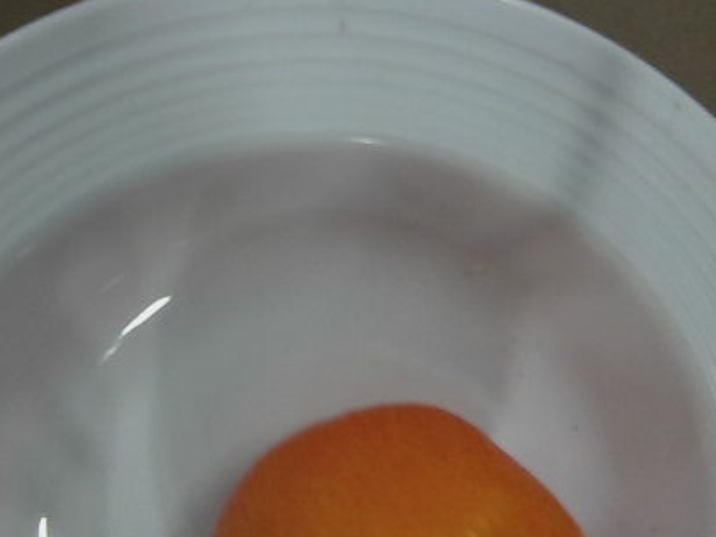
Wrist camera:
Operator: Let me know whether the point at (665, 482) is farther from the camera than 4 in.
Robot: Yes
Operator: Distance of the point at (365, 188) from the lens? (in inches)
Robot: 6.1 in
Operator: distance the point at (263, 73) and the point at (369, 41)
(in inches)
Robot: 0.8 in
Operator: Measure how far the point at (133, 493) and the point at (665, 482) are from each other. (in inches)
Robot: 4.2 in
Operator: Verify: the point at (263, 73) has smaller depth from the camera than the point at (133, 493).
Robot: Yes
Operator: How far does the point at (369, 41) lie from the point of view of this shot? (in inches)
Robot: 5.5 in
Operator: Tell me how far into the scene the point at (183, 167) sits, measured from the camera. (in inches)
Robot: 5.7 in
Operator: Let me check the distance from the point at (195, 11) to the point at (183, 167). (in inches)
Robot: 1.1 in
